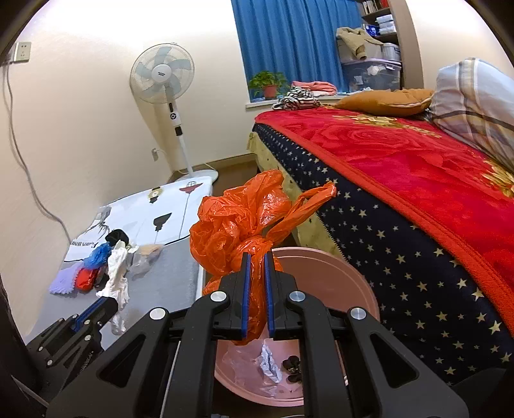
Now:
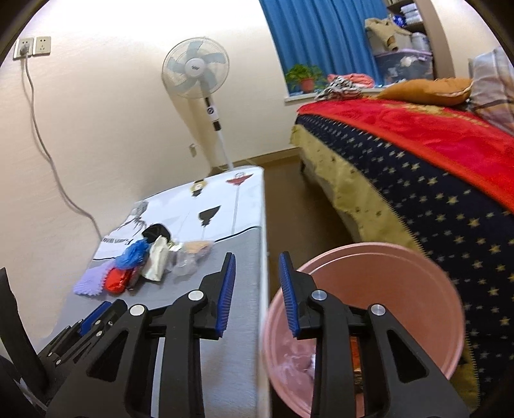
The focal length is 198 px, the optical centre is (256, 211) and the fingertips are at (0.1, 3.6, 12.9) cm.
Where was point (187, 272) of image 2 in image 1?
[142, 271]
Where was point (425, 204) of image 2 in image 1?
[343, 215]
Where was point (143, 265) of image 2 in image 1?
[107, 265]
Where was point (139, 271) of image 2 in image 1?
[103, 270]
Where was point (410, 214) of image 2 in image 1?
[332, 223]
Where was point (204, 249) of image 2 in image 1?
[155, 251]
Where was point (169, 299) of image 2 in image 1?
[128, 294]
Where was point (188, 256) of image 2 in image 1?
[141, 257]
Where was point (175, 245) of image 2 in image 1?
[132, 247]
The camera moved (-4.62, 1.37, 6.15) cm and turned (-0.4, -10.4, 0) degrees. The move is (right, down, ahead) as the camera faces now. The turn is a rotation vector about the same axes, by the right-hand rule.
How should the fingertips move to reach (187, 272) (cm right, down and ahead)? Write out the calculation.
Match in image 1: (142, 271)
Lens distortion: too large to triangulate
Depth: about 30.2 cm
Right of the camera: about -11.4 cm
Down from the camera: about 10.1 cm
Offset = (right, down, depth) - fingertips = (-11.4, 10.1, 30.2) - (0.1, 3.6, 12.9) = (-11.5, 6.5, 17.3) cm
Is that point where the fingertips would close? no
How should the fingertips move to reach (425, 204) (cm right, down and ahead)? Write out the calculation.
Match in image 1: (343, 215)
Lens distortion: too large to triangulate
Depth: about 19.4 cm
Right of the camera: about 22.7 cm
Down from the camera: about -1.0 cm
Offset = (right, down, depth) - fingertips = (22.7, -1.0, 19.4) - (0.1, 3.6, 12.9) = (22.6, -4.6, 6.5) cm
Is that point where the fingertips would close? no
